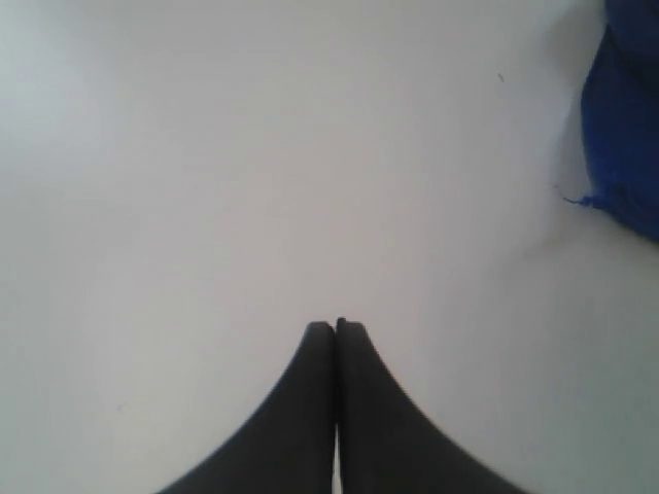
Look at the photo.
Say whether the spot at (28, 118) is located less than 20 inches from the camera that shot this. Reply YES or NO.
YES
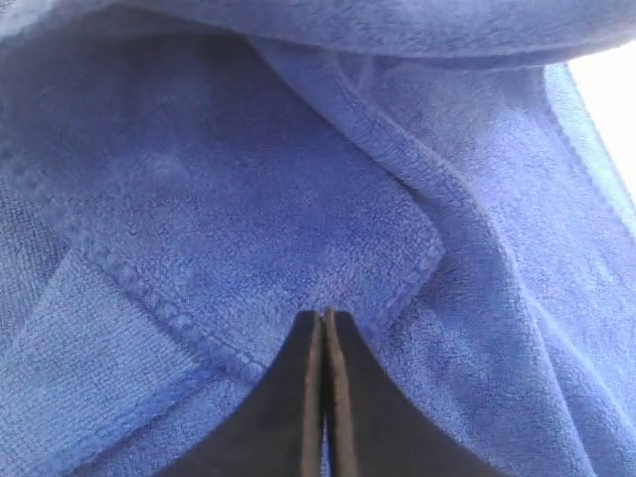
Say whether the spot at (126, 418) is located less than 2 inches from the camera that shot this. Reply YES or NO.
NO
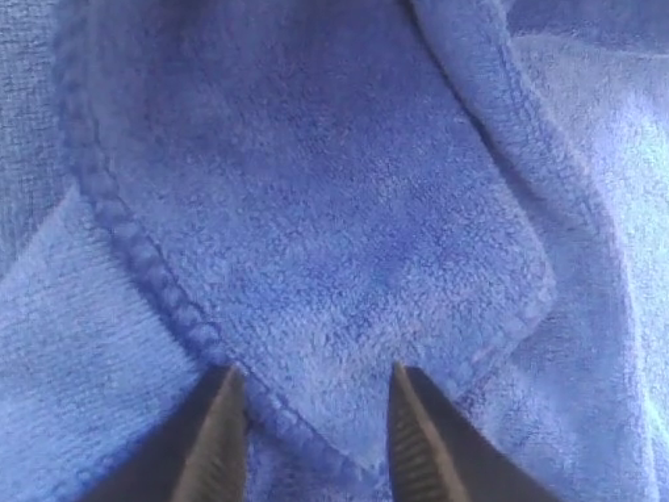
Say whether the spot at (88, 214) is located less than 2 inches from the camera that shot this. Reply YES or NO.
NO
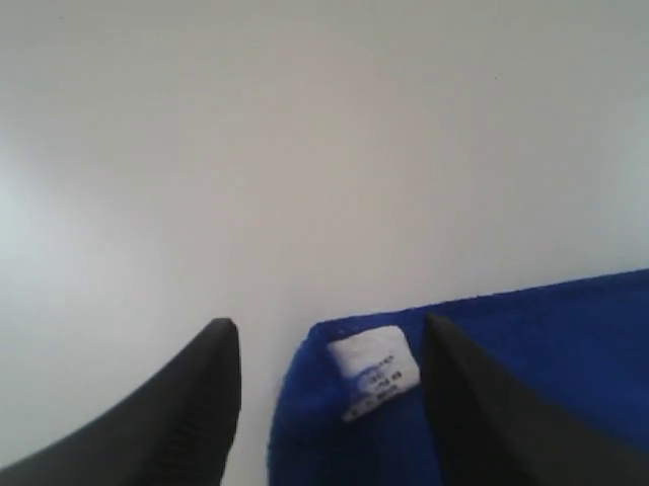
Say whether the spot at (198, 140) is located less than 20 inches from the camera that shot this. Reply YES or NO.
YES
